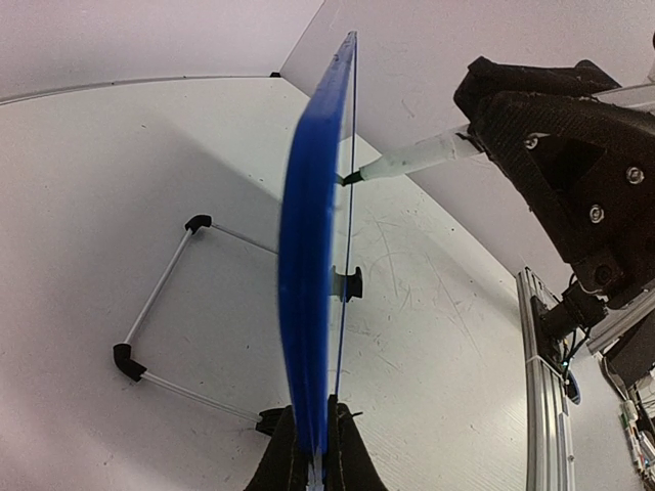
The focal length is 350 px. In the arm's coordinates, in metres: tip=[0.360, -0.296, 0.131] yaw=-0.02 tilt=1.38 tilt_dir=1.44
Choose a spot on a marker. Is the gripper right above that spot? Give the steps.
Marker: pixel (451, 145)
Going straight down, the gripper lands at: (206, 480)
Error right in the picture ≈ 0.004 m
Error up in the picture ≈ 0.052 m
Picture right, in the arm's axes = (cos(yaw), sin(yaw)) = (cos(-0.02), sin(-0.02)) = (1.000, -0.020)
Picture up, in the arm's axes = (-sin(yaw), cos(yaw)) = (0.020, 1.000)
Move = error right × picture right + error up × picture up = 0.004 × (1.000, -0.020) + 0.052 × (0.020, 1.000) = (0.005, 0.052) m
Goal = tip + move = (0.360, -0.296) + (0.005, 0.052) = (0.365, -0.244) m
Length of the move = √(0.005² + 0.052²) = 0.052 m
Lined up (within 0.02 m)? 0.052 ≥ 0.02, so no
